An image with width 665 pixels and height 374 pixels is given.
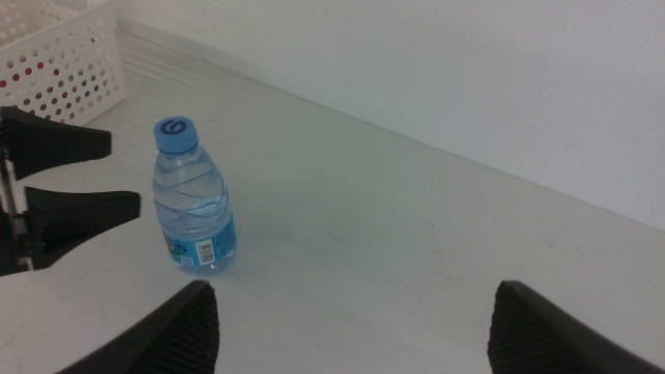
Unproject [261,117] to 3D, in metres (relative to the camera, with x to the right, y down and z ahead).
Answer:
(-0.103, -0.101, 0.684)

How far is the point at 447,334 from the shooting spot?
44.2 centimetres

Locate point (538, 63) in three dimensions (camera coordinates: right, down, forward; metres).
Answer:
(0.221, -0.132, 0.505)

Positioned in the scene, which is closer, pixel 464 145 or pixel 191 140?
pixel 191 140

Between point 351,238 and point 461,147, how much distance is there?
20.9 cm

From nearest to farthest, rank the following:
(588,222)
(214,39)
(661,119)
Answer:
(661,119) < (588,222) < (214,39)

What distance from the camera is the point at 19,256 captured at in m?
0.286

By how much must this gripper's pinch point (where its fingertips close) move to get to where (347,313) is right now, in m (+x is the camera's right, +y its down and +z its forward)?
(0.008, 0.090, 0.336)

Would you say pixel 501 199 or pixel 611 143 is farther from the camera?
pixel 501 199

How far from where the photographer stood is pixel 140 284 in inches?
18.49

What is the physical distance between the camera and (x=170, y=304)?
99 mm

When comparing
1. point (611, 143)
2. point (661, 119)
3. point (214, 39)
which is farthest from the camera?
point (214, 39)

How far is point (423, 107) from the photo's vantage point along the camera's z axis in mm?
612

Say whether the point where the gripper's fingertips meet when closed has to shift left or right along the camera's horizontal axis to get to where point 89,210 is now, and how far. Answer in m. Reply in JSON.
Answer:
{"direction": "left", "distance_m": 0.164}

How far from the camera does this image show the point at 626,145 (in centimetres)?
50.9

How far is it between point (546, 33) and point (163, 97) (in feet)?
1.720

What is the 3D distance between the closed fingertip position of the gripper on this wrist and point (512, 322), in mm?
36

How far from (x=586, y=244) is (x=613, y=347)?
502 mm

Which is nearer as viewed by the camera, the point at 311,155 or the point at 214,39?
the point at 311,155

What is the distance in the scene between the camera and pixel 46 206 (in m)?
0.293

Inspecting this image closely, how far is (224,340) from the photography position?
0.430m

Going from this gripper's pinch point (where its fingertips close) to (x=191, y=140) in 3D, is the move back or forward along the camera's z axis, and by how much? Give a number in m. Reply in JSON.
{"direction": "forward", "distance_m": 0.255}

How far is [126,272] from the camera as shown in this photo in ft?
1.567

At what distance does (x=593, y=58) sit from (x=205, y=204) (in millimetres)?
404

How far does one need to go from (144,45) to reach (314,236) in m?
0.528

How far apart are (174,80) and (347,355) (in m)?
0.525

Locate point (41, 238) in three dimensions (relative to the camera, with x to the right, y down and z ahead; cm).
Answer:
(-17.8, 3.1, 28.8)
